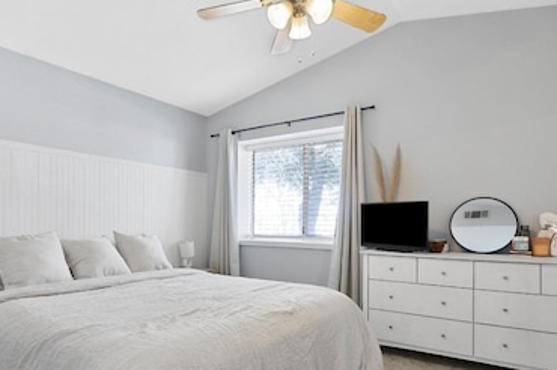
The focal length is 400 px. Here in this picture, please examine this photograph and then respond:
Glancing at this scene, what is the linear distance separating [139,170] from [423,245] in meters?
2.85

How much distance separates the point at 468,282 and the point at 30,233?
347cm

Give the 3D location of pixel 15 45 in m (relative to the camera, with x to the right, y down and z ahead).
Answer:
(-2.08, -1.08, 3.09)

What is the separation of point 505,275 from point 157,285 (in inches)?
97.9

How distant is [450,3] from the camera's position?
3.60 m

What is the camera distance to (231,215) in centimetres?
468

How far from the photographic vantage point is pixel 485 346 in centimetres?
296

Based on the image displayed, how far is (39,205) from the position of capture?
126 inches

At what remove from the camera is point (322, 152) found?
177 inches

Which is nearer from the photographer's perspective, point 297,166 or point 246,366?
point 246,366

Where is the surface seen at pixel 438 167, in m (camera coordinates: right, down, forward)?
(1.40, -0.13, 3.71)

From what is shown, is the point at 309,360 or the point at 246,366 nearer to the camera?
the point at 246,366

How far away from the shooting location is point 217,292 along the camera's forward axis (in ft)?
7.92

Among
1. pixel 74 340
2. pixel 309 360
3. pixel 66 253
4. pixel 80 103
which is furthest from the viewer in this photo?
pixel 80 103

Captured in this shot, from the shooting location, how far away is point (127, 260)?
3.41 m

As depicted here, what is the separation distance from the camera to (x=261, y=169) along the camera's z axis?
494 centimetres

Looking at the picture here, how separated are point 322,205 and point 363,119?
989 millimetres

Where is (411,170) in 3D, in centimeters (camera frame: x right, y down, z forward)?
(121, -11, 382)

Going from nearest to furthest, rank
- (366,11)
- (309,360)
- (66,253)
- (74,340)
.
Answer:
(74,340) < (309,360) < (366,11) < (66,253)

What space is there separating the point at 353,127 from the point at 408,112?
1.68 feet

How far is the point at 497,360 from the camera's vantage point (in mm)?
2905

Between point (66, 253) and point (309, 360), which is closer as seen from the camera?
point (309, 360)

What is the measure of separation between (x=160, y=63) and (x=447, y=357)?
3.58 metres
